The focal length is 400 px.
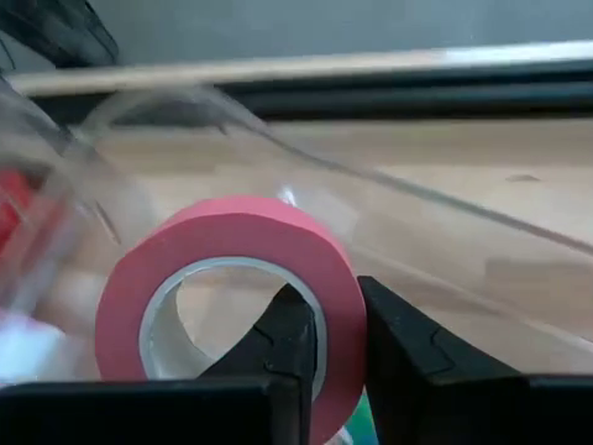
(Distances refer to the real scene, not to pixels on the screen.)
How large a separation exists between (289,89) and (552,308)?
17.0cm

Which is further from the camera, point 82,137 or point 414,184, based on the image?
point 82,137

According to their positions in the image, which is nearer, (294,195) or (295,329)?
(295,329)

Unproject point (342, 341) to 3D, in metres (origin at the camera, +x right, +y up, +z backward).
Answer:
(0.010, -0.026, -0.089)

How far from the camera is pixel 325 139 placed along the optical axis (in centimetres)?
22.1

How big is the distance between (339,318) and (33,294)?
23.3cm

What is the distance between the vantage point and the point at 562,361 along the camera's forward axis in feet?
0.537

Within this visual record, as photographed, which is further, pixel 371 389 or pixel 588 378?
pixel 371 389

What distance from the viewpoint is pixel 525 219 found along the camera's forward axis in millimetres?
182

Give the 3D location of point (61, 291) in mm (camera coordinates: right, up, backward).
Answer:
(-141, -41, -240)

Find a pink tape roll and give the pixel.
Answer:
(231, 267)

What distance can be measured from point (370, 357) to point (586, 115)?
0.574 ft

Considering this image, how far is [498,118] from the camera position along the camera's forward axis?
0.646 ft

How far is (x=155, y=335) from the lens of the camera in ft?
0.307

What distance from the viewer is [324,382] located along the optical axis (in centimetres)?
8.9

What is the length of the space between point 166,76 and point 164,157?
2.05 inches

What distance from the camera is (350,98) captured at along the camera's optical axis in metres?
0.215

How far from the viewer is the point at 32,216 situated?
0.219 metres
